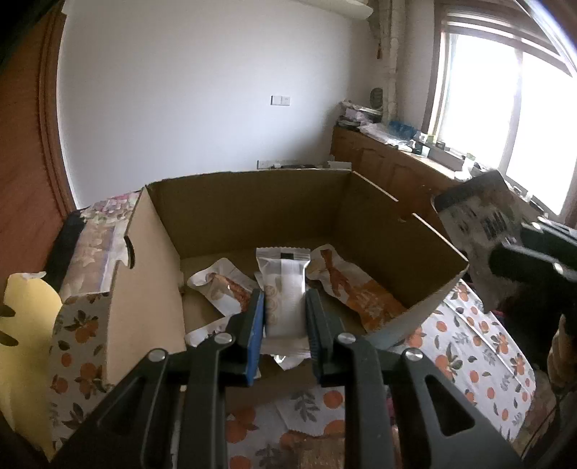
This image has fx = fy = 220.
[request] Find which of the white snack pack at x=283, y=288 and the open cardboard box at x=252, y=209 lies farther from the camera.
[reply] The farther one is the open cardboard box.
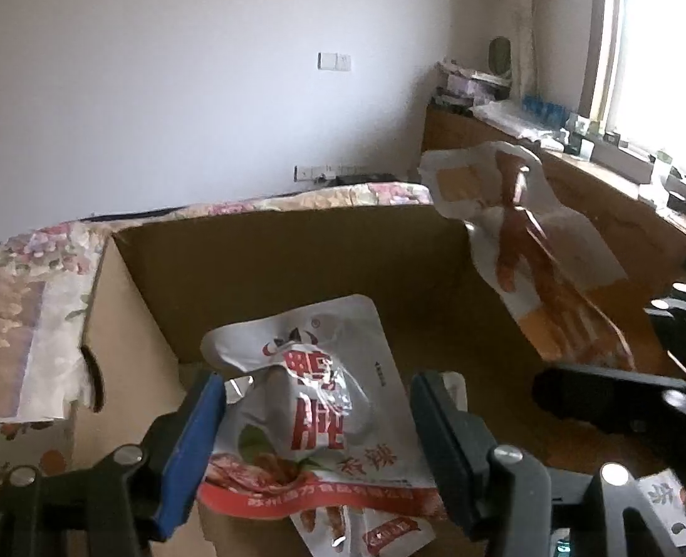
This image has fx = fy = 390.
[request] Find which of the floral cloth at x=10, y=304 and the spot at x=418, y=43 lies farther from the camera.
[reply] The farther one is the spot at x=418, y=43.
